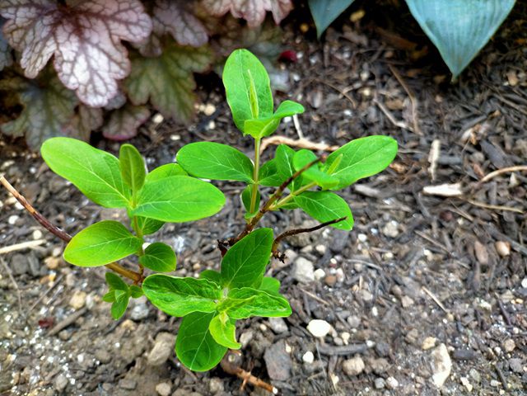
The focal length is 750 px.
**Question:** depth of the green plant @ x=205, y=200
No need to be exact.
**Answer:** 393 mm

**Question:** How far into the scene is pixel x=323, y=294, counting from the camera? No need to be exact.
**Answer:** 588 mm

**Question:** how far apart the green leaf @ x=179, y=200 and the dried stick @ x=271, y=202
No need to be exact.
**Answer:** 62 mm

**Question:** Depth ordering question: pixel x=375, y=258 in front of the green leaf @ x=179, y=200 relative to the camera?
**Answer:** No

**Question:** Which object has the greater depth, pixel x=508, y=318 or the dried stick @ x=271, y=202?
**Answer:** Pixel x=508, y=318

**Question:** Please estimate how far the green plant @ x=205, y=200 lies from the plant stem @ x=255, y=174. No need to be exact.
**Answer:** 54 mm

